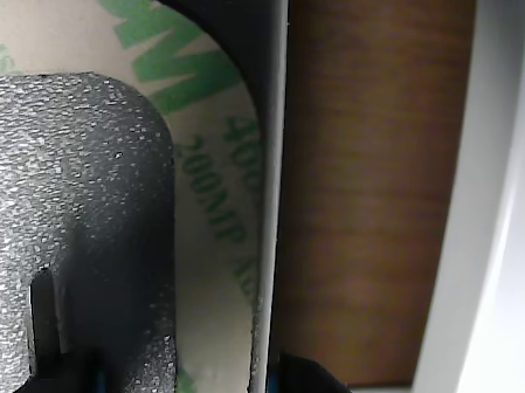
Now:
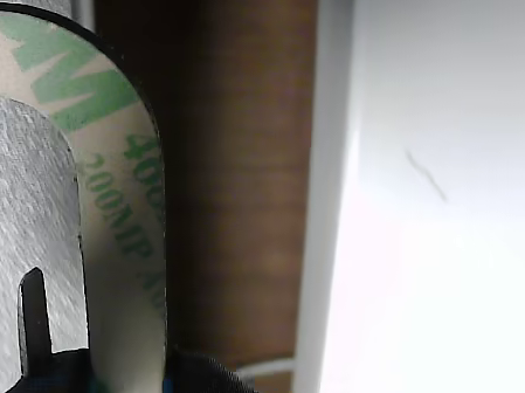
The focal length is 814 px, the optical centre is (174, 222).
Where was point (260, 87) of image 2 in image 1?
[357, 110]
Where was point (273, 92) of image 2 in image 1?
[369, 117]
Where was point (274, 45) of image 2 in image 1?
[375, 68]
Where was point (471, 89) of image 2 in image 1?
out of view
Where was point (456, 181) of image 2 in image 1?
out of view
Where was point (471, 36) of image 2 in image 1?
out of view
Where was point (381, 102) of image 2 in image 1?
out of view
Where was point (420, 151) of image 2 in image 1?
out of view
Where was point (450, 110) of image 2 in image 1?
out of view
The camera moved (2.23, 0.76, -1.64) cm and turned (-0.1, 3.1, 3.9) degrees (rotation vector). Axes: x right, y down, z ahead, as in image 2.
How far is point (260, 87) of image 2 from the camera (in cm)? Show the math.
Same point in image 1: (357, 110)
Lens distortion: too large to triangulate
Estimated depth ≈ 41.8 cm
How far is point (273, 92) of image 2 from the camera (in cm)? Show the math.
Same point in image 1: (369, 117)
Lens distortion: too large to triangulate
Estimated depth ≈ 41.9 cm
